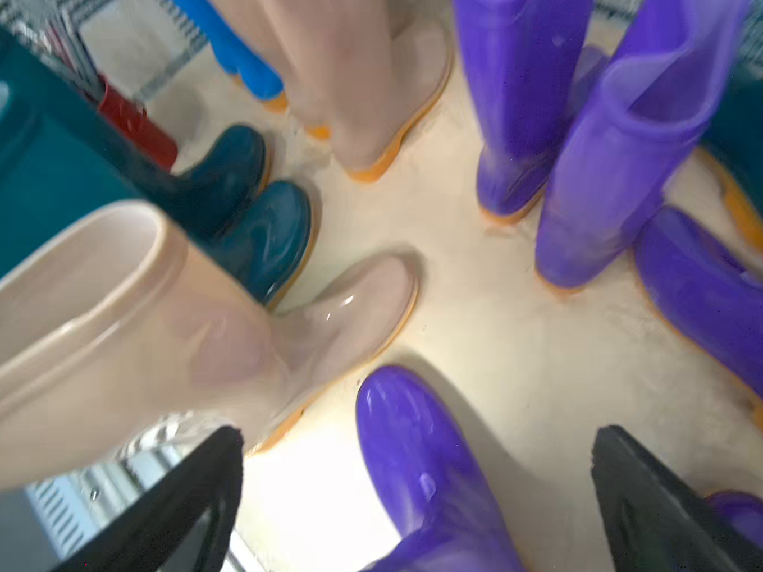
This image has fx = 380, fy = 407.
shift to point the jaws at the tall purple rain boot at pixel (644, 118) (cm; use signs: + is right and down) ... (8.9, -6.0)
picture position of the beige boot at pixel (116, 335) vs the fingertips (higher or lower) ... higher
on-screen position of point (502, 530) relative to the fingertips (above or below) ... below
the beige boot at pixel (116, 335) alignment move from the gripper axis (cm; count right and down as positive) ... (-13.4, 2.2)
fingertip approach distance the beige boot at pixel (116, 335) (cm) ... 6.7
